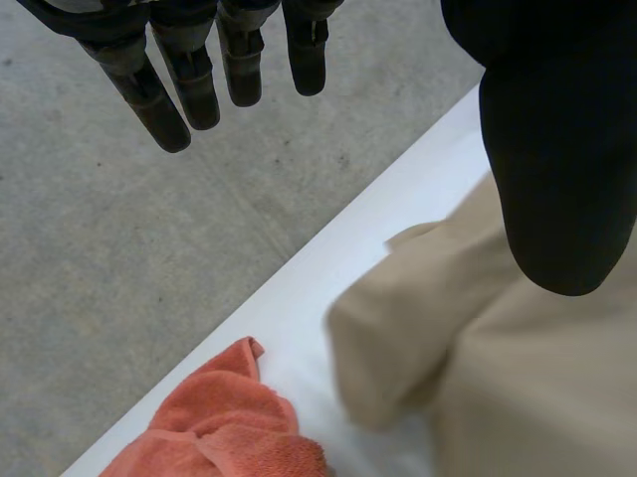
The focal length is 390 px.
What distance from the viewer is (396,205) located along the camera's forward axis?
621mm

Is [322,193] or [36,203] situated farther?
[322,193]

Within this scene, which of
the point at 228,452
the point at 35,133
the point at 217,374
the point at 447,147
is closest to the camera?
the point at 228,452

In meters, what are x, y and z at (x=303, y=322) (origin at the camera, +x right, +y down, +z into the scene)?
(-0.021, 0.102, 0.496)

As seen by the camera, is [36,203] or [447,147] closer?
[36,203]

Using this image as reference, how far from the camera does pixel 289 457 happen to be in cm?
25.6

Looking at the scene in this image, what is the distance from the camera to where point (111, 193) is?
1.941 feet

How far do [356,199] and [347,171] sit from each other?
59 millimetres

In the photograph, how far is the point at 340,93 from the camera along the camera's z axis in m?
0.758

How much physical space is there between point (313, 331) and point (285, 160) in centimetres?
36.8

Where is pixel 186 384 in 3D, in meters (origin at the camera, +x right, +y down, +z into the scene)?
(-0.154, 0.165, 0.450)

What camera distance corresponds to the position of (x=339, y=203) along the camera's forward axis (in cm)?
77.9

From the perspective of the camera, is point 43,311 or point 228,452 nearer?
point 228,452

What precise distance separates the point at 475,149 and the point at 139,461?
0.604 metres

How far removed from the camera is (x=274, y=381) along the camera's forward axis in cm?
42.4

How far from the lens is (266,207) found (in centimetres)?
70.9

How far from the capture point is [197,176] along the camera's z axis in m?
0.649

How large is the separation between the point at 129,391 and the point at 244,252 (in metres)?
0.287

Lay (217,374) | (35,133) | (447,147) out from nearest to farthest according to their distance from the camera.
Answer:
(217,374)
(35,133)
(447,147)

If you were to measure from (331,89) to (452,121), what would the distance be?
0.261m

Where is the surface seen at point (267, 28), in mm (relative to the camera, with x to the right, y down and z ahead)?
(-92, -376, 681)

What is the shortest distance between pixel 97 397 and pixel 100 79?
48.2 centimetres

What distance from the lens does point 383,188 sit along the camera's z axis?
730mm
